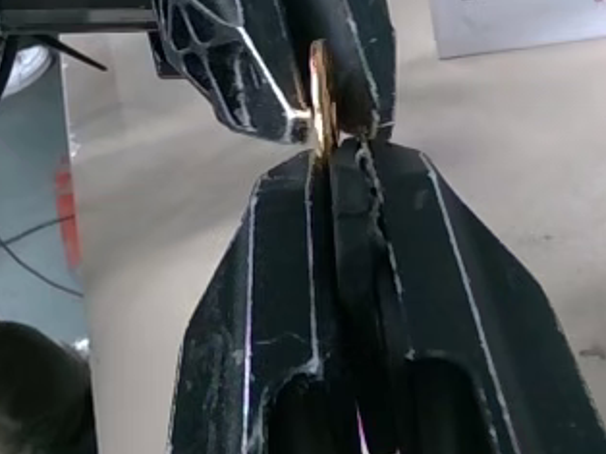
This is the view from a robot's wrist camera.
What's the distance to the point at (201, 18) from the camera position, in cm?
13.9
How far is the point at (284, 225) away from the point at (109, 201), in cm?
27.5
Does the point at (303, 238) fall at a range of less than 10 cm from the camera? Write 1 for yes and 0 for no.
1
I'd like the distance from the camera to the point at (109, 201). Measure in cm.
33.7
